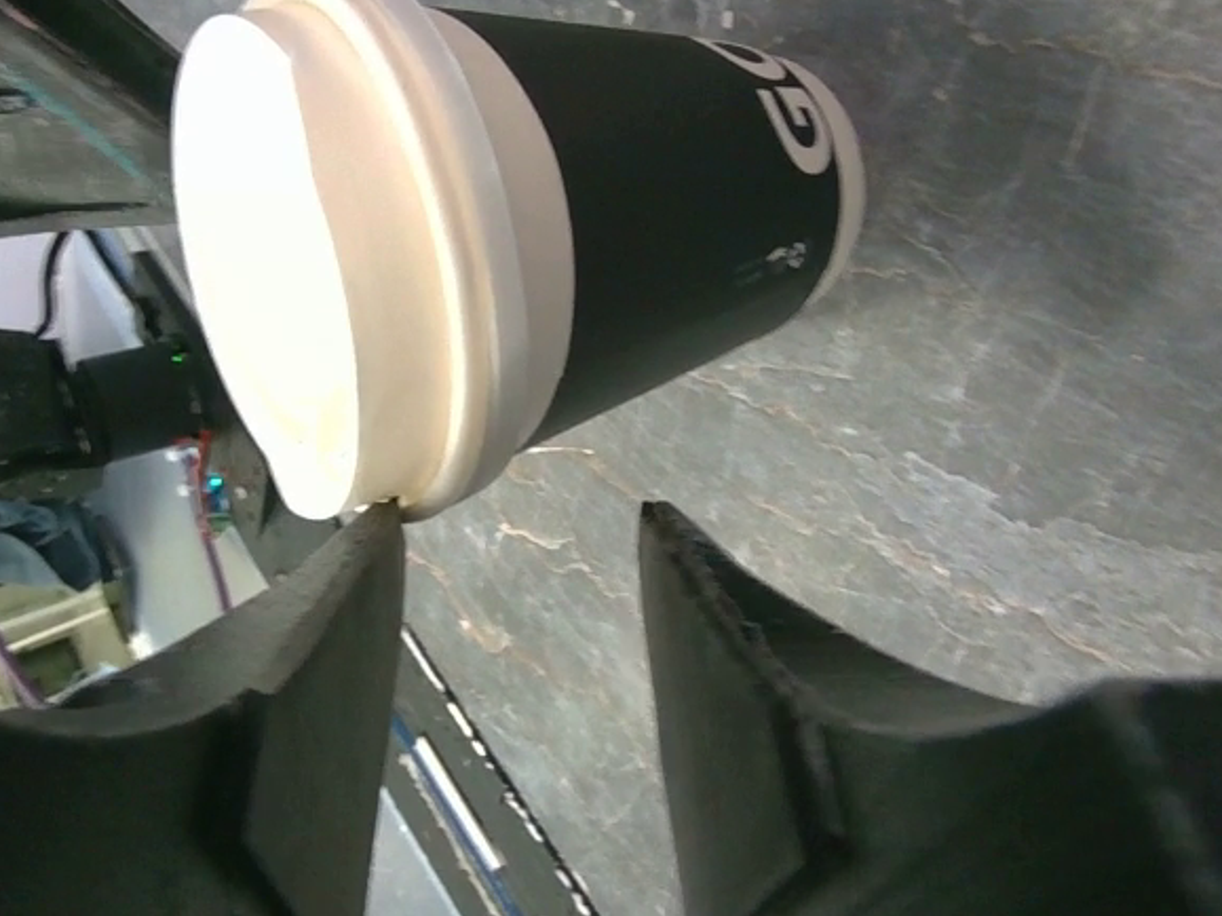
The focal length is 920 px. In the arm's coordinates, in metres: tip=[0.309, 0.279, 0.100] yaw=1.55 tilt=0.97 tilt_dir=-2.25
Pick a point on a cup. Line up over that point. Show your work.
Cup: at (513, 207)
Spot straight below the gripper: (838, 393)
Error right in the image ≈ 0.010 m, after correcting for the viewing angle (in raw pixels, the point is left of the landing spot)
Error up in the image ≈ 0.051 m
Image right, in the arm's axes = (cos(yaw), sin(yaw)) = (cos(1.55), sin(1.55)) = (0.021, 1.000)
Image up, in the arm's axes = (-sin(yaw), cos(yaw)) = (-1.000, 0.021)
Move = error right · image right + error up · image up = 0.010 · (0.021, 1.000) + 0.051 · (-1.000, 0.021) = (-0.051, 0.011) m
Target = tip + move = (0.309, 0.279) + (-0.051, 0.011) = (0.258, 0.290) m
Length of the move = √((-0.051)² + 0.011²) = 0.052 m
Lined up already (within 0.02 m)? 0.052 ≥ 0.02, so no
